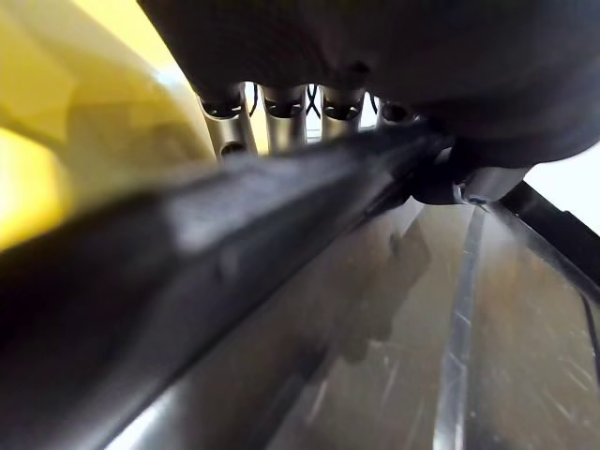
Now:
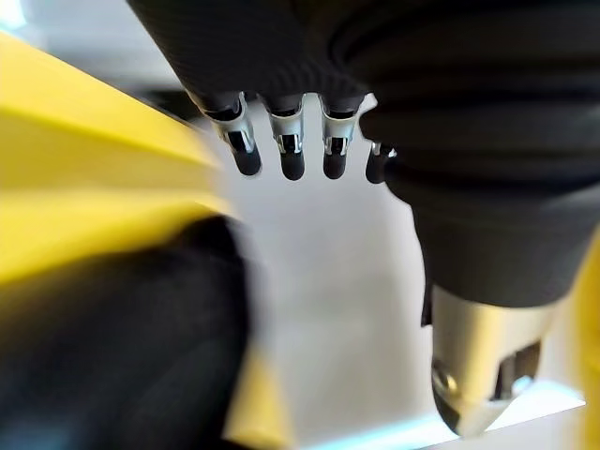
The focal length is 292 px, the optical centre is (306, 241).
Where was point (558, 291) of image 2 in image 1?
on the gripper
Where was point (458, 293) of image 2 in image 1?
on the gripper
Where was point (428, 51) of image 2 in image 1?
on the gripper
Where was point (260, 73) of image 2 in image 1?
on the gripper
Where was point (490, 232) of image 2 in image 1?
on the gripper
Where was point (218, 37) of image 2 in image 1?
on the gripper
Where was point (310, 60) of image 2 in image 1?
on the gripper
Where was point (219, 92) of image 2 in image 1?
on the gripper
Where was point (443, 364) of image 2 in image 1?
on the gripper
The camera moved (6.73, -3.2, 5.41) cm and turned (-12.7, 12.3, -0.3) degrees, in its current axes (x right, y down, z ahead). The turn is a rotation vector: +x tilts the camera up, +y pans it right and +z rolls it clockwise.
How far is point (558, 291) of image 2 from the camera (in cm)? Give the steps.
Same point in image 1: it moves with the camera, so can't triangulate
Depth by eye: about 6.0 cm
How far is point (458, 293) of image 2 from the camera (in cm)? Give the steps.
Same point in image 1: it moves with the camera, so can't triangulate
Depth by eye: about 6.8 cm
